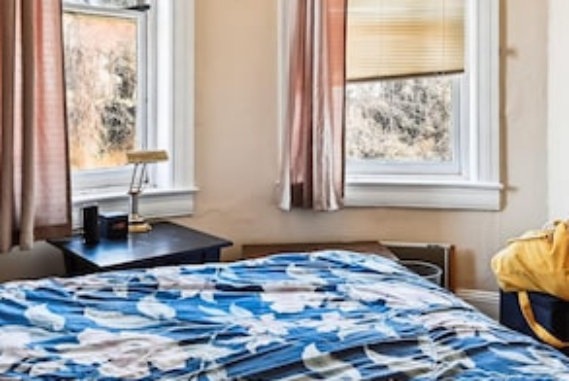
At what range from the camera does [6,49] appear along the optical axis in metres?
2.60

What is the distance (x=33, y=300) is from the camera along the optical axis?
192cm

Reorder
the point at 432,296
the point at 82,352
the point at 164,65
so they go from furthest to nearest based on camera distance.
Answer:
the point at 164,65 > the point at 432,296 > the point at 82,352

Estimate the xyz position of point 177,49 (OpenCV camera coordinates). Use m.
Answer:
(-0.51, -0.68, 3.24)

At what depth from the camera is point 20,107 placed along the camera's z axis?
2631mm

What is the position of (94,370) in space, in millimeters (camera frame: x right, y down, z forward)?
(-393, 371, 1441)

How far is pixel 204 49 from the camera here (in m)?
3.33

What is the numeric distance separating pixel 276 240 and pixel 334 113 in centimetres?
72

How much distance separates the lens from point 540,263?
286 centimetres

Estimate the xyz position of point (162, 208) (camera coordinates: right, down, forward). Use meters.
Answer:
(-0.58, 0.08, 3.27)

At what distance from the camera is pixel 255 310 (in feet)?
5.96

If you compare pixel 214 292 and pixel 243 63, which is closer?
pixel 214 292

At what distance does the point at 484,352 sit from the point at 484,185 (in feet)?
6.84

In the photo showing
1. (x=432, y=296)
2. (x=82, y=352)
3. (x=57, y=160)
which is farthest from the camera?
(x=57, y=160)

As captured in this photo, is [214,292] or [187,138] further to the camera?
[187,138]

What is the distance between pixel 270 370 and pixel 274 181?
212cm

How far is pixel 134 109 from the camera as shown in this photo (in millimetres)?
3269

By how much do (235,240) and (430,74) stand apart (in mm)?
1312

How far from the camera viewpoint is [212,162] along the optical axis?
3.40 metres

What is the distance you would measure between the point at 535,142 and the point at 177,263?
193 cm

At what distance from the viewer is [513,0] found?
334 centimetres

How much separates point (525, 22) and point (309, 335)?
2414 millimetres

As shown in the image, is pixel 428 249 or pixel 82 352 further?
pixel 428 249
